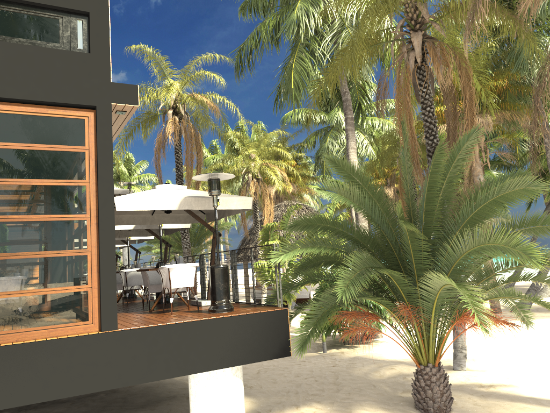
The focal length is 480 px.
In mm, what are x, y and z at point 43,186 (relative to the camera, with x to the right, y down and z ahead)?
(-2903, -139, 5979)

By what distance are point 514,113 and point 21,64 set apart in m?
17.1

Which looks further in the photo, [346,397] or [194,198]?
[346,397]

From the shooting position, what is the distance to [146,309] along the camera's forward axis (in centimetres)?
895

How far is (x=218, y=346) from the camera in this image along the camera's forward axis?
6.66 meters

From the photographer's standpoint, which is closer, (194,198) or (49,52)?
(49,52)

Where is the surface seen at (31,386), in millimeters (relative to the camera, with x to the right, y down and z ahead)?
(-2815, 2193, 5516)

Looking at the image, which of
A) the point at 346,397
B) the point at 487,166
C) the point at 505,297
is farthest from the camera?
the point at 487,166

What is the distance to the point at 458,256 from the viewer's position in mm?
7040

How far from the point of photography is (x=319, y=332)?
13.8 metres

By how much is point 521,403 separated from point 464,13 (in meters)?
7.19

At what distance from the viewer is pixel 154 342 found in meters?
6.25

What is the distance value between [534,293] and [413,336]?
1492 cm

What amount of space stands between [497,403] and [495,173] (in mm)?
25030

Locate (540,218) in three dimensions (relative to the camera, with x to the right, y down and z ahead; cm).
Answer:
(413, 33, 742)

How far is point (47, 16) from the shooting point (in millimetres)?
6308

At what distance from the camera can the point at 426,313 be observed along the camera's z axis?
791cm

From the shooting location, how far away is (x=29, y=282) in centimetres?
574

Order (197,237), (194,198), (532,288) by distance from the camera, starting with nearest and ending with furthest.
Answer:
(194,198) → (532,288) → (197,237)

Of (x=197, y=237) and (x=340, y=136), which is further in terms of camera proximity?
(x=340, y=136)

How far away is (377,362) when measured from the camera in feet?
35.8

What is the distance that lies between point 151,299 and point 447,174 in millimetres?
7639

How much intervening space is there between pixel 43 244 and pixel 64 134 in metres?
1.44
